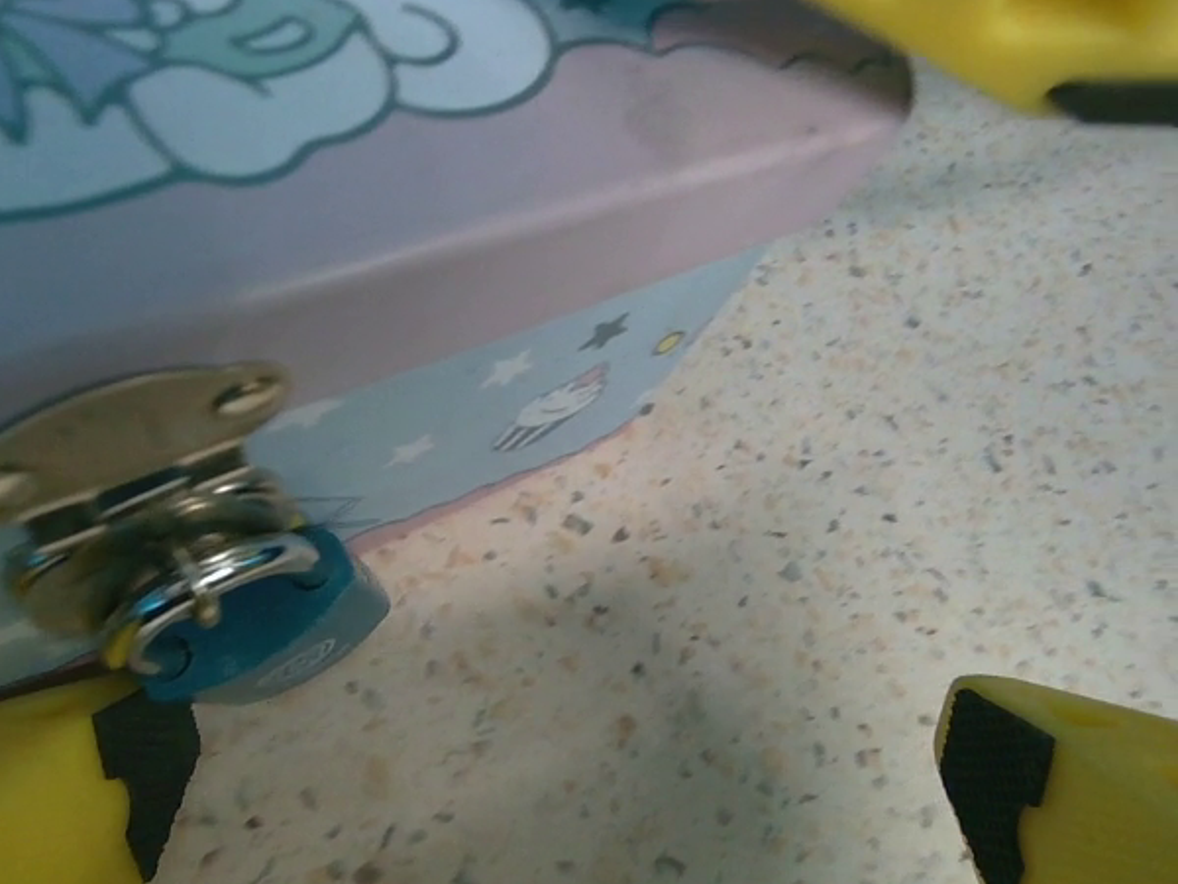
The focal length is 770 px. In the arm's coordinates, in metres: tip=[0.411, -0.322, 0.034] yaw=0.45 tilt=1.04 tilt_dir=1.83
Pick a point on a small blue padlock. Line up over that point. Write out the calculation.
Small blue padlock: at (295, 602)
Spot straight below the gripper: (517, 739)
Gap right in the picture ≈ -0.032 m
Gap up in the picture ≈ 0.007 m
Picture right, in the arm's axes = (cos(yaw), sin(yaw)) = (cos(0.45), sin(0.45)) = (0.900, 0.435)
Picture up, in the arm's axes = (-sin(yaw), cos(yaw)) = (-0.435, 0.900)
Move = gap right · picture right + gap up · picture up = -0.032 · (0.900, 0.435) + 0.007 · (-0.435, 0.900) = (-0.032, -0.008) m
Target = tip + move = (0.411, -0.322) + (-0.032, -0.008) = (0.379, -0.330) m
Distance to move = √((-0.032)² + (-0.008)²) = 0.033 m
Already lined up (within 0.02 m)? 0.033 ≥ 0.02, so no
